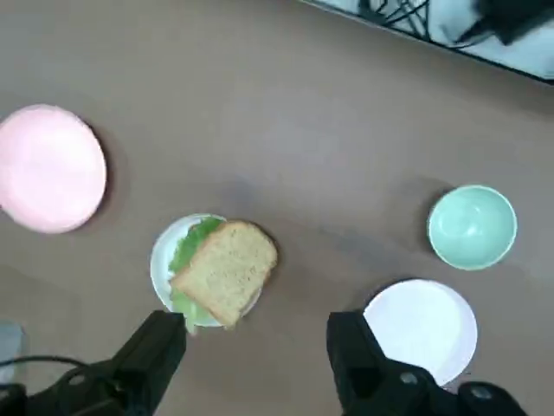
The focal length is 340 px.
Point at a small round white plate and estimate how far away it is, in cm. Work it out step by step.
Location: (420, 320)
Edge pixels: (374, 298), (474, 352)
Apparent size = sqrt((474 - 374)^2 + (352 - 298)^2) = 114 px
Real size ≈ 17.8 cm
Depth = focal length * real size / apparent size = 340 * 17.8 / 114 = 53.1 cm
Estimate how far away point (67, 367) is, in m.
0.601
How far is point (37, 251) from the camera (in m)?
0.581
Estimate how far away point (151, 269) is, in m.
0.543
